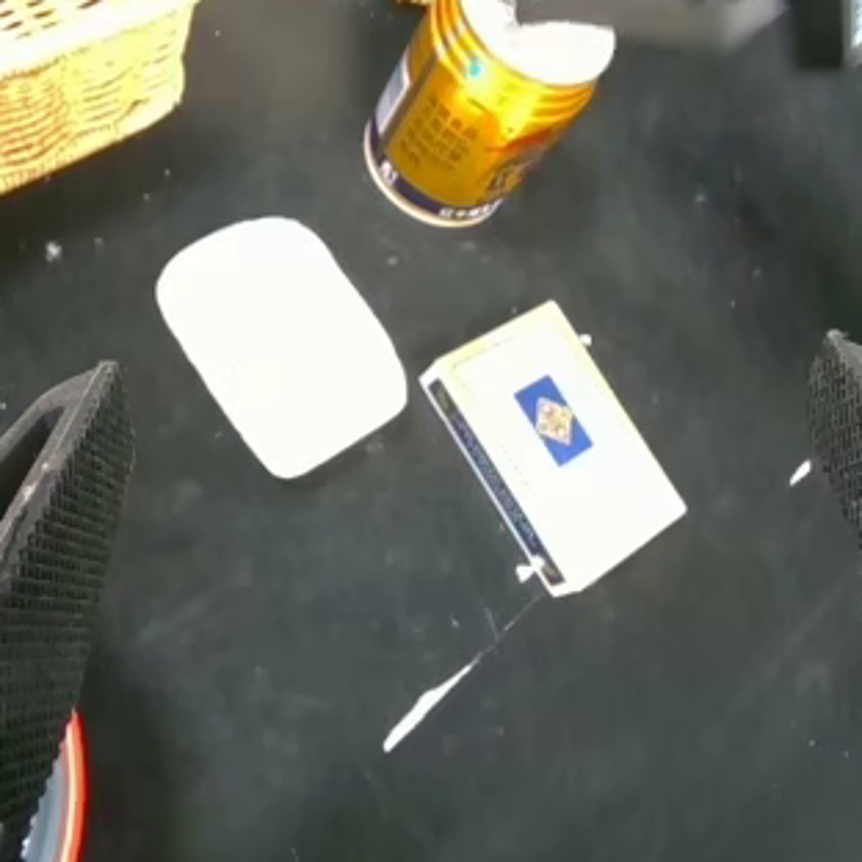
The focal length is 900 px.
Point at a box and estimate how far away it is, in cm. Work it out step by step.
Pixel: (553, 448)
Opposite edges: (479, 340), (618, 563)
Span in the image = √((618 - 479)² + (563 - 340)²) = 263 px
True span ≈ 9.4 cm
Distance = focal length · true span / span in the image = 900 · 9.4 / 263 = 32.2 cm
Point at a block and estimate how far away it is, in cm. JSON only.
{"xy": [283, 343], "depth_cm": 30.1}
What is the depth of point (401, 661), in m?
0.294
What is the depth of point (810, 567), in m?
0.372
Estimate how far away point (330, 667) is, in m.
0.285
